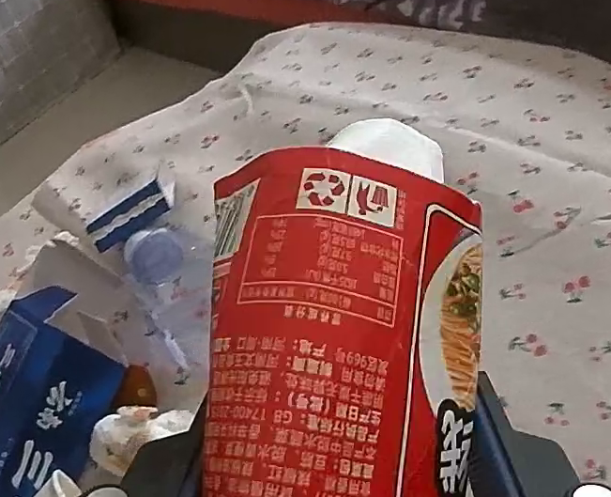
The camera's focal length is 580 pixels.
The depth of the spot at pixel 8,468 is 25.5 centimetres.
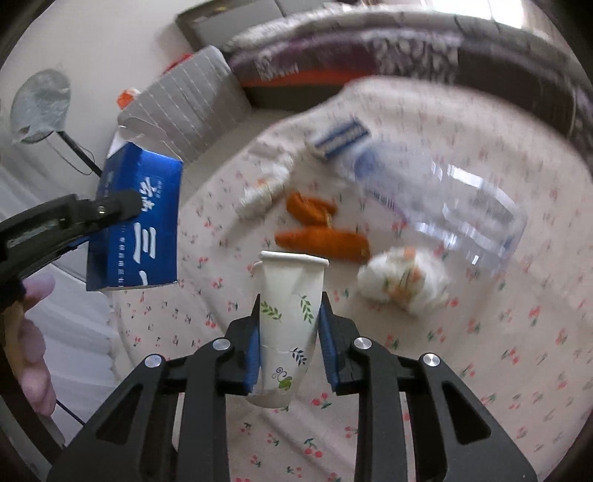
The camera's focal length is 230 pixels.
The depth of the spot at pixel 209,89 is 95.9 centimetres.
